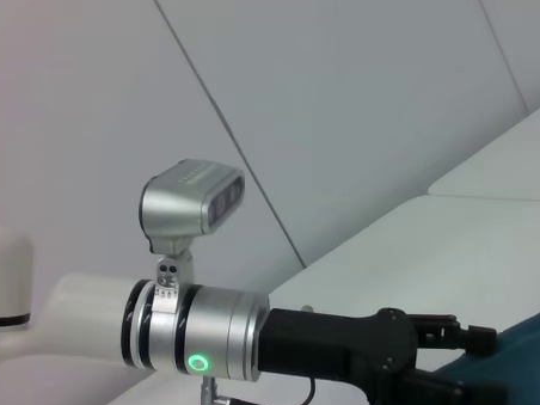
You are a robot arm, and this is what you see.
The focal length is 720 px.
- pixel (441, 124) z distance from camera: 96 centimetres.
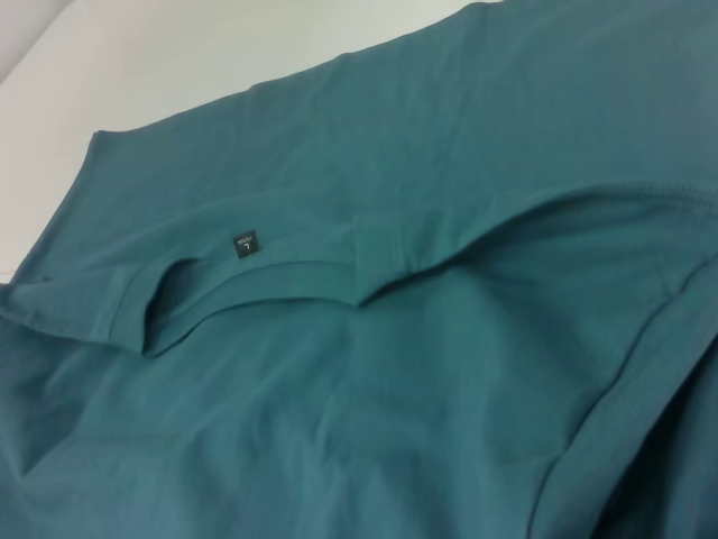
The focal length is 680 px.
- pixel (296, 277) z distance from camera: 39 centimetres.
